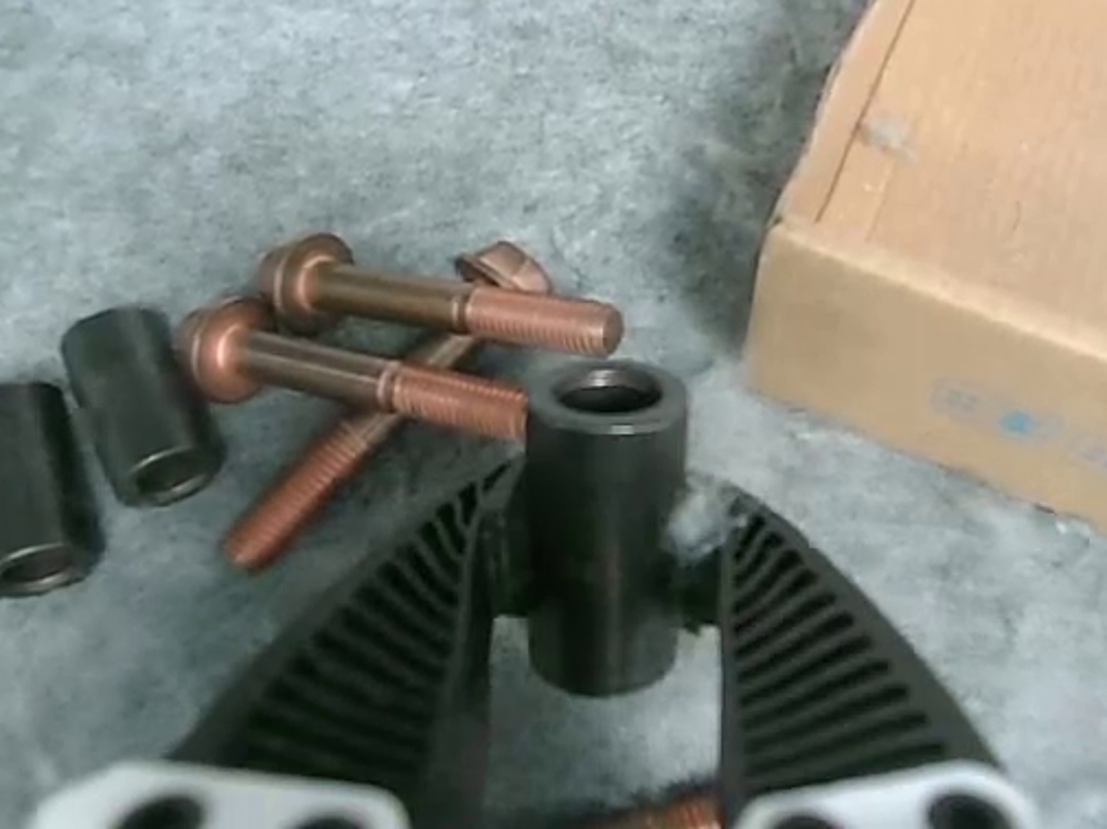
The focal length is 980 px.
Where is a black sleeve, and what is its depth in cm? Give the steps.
Position in the image: (601, 512)
Edge pixels: (581, 693), (604, 361)
Size in pixels = sqrt((604 - 581)^2 + (693 - 361)^2) = 333 px
True size ≈ 4.0 cm
Distance = focal length * true size / size in pixels = 980 * 4.0 / 333 = 11.8 cm
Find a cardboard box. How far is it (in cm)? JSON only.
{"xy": [1094, 216], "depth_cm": 20.9}
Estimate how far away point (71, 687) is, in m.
0.162
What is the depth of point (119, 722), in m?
0.160
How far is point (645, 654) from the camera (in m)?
0.118
